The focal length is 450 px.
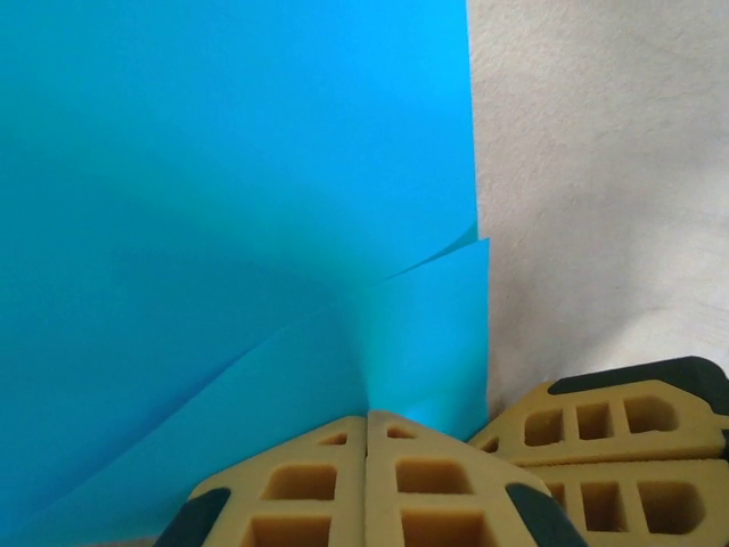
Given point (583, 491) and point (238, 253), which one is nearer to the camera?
point (238, 253)

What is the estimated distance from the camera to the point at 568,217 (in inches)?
4.74

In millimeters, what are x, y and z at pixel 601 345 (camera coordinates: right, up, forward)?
(88, -27, 160)

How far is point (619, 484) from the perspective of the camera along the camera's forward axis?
0.090 metres

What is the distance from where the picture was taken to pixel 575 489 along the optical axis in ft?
0.308

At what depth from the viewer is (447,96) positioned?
0.267ft

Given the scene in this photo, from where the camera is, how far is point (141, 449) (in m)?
0.064

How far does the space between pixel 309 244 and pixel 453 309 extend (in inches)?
1.63

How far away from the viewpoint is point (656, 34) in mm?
122

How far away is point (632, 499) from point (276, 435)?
7.1 centimetres

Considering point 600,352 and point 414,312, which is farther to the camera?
point 600,352

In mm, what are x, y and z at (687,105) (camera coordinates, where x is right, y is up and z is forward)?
(109, 55, 146)

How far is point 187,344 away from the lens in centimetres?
6.3

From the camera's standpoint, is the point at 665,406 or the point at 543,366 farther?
the point at 543,366

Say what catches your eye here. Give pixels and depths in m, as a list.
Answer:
- paper [228, 194]: 0.060 m

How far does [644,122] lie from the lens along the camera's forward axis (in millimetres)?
131

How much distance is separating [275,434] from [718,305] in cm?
26.7

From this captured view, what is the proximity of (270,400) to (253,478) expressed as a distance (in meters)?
0.013
